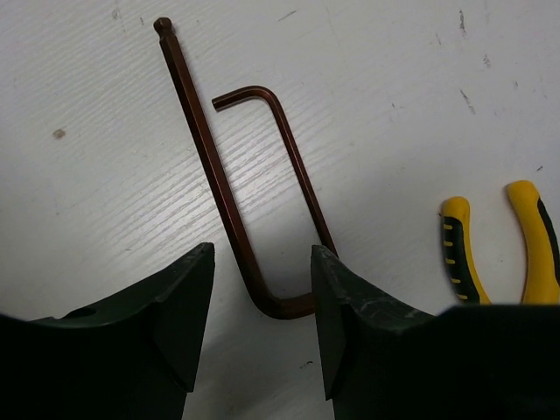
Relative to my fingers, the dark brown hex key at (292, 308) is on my right.
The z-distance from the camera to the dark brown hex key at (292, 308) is 18.5 cm.
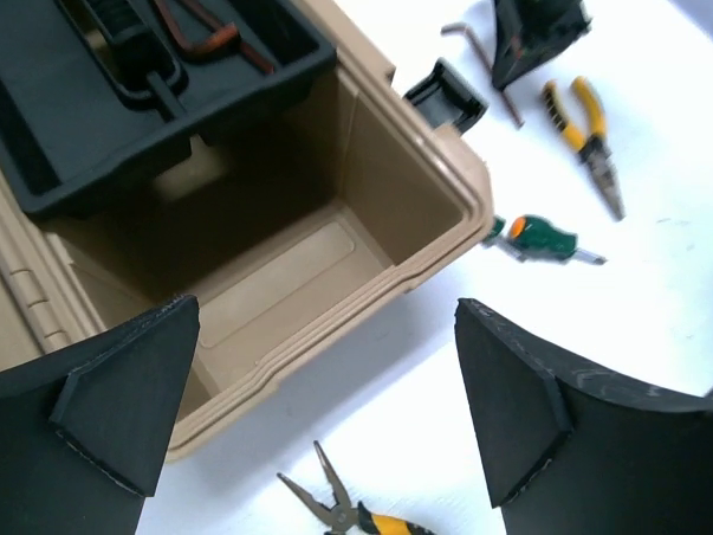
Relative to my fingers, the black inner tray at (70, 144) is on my left.
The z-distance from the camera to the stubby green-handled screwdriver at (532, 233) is 42.7 cm.
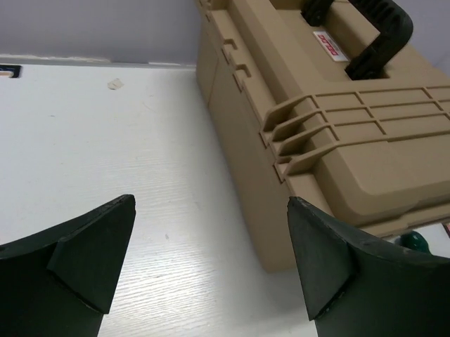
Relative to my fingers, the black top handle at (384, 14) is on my right.
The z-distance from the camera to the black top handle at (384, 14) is 26.9 cm.
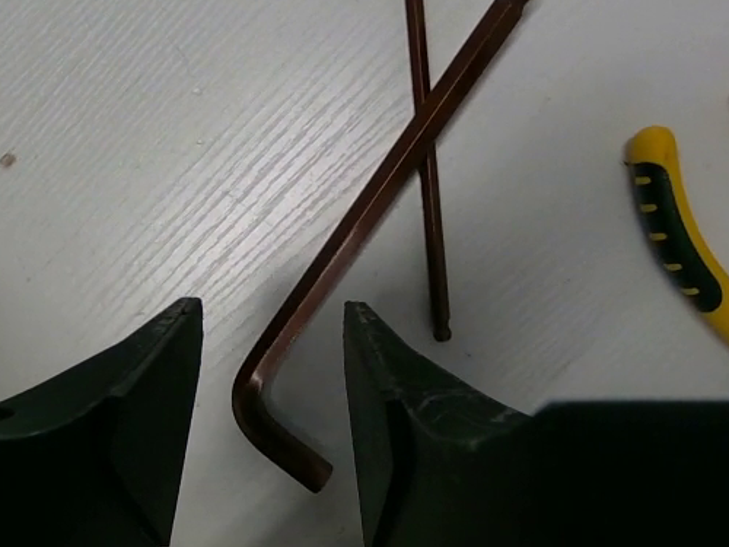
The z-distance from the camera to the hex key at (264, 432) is 20.2 cm.
